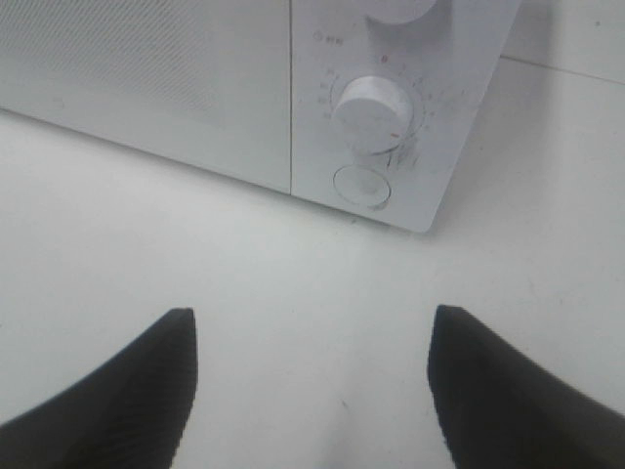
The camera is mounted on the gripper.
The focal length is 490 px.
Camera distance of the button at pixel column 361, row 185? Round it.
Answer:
About 30 cm.
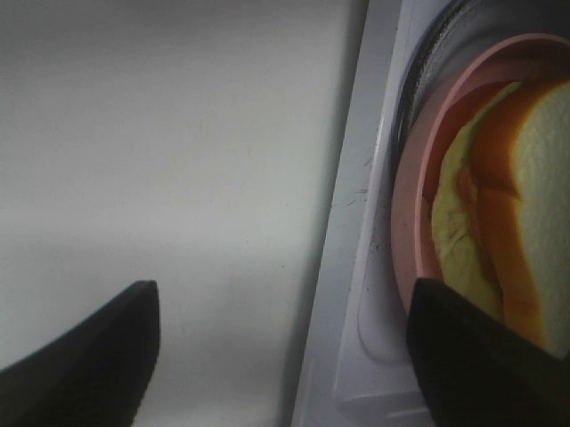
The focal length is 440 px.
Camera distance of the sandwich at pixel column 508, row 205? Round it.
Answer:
About 21 cm.
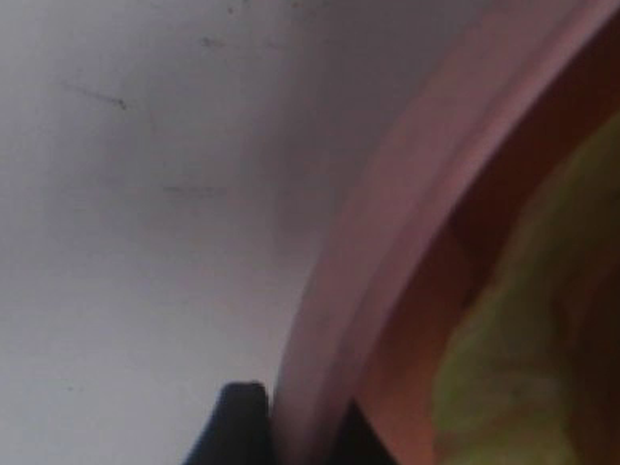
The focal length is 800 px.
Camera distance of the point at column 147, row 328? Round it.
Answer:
About 17 cm.
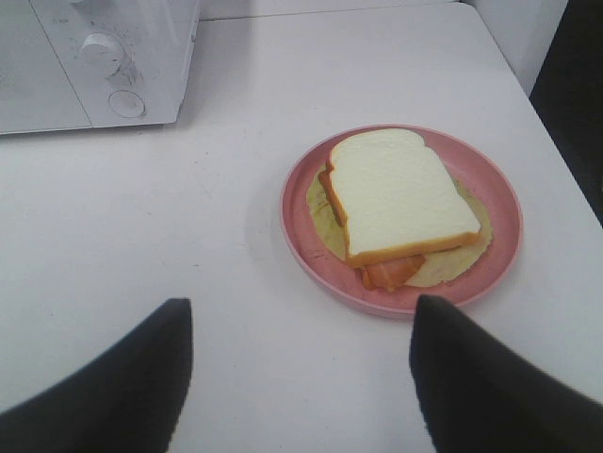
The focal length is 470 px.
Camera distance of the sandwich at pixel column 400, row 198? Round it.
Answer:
About 39 cm.
